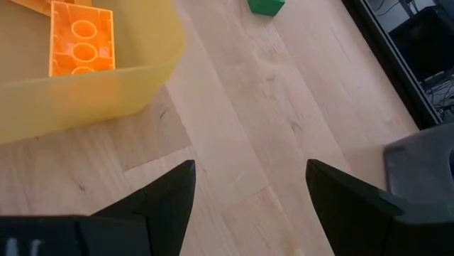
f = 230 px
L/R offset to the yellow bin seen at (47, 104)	left: 8.3 cm
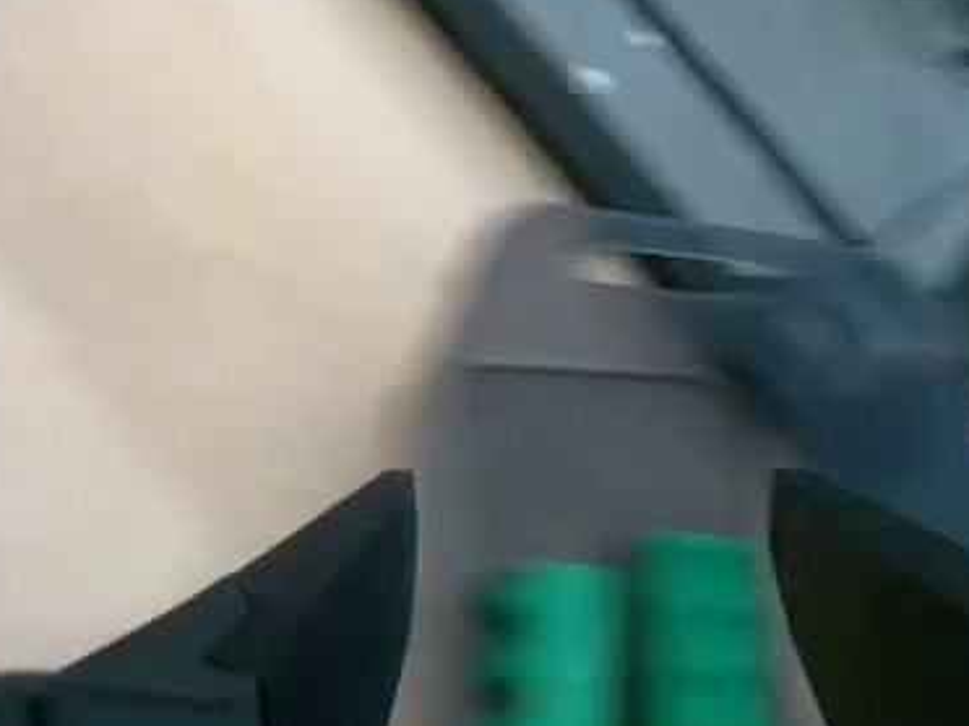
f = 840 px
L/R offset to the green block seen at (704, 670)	right: 3.8 cm
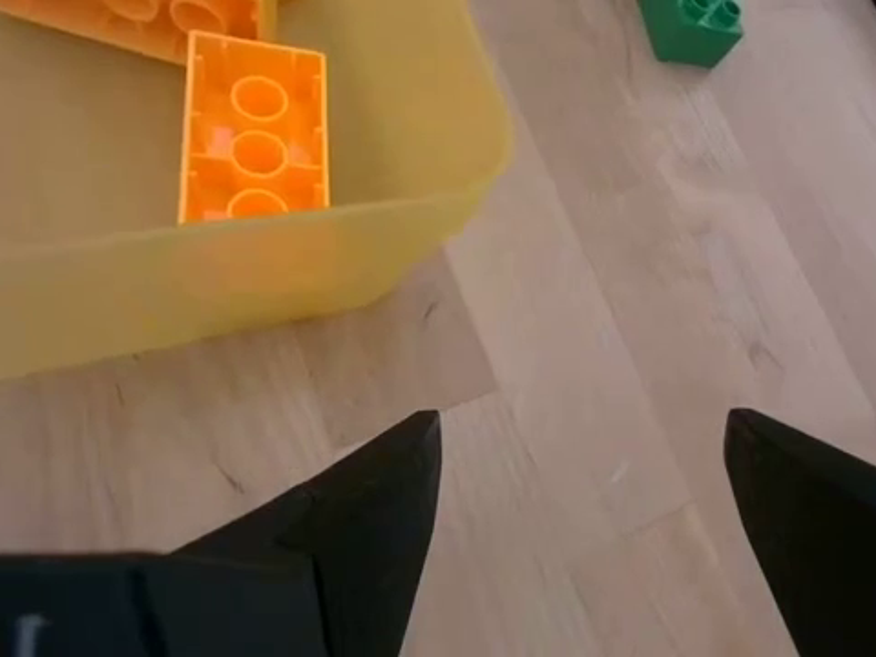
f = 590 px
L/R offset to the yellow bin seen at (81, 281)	left: 7.6 cm
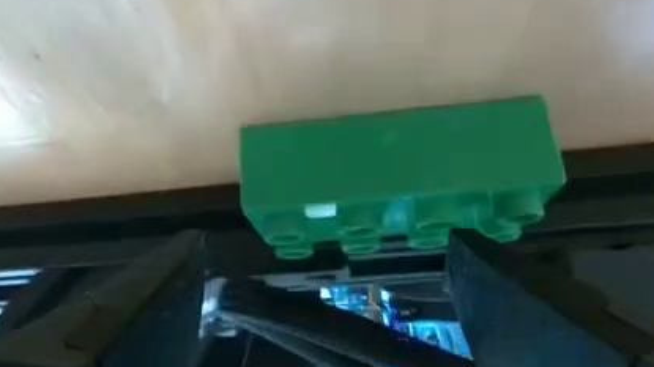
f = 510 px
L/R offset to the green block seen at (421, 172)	right: 1.8 cm
